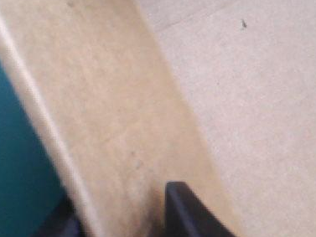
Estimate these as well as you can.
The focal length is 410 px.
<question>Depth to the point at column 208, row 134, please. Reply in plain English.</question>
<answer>The point at column 208, row 134 has a depth from the camera of 0.190 meters.</answer>
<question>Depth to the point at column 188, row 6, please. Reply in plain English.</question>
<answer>The point at column 188, row 6 has a depth from the camera of 0.185 meters.</answer>
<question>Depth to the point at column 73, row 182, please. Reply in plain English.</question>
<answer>The point at column 73, row 182 has a depth from the camera of 0.088 meters.</answer>
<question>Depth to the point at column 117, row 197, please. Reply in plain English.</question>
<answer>The point at column 117, row 197 has a depth from the camera of 0.100 meters.</answer>
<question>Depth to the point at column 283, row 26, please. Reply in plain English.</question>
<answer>The point at column 283, row 26 has a depth from the camera of 0.191 meters.</answer>
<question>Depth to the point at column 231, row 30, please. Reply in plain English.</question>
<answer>The point at column 231, row 30 has a depth from the camera of 0.189 meters.</answer>
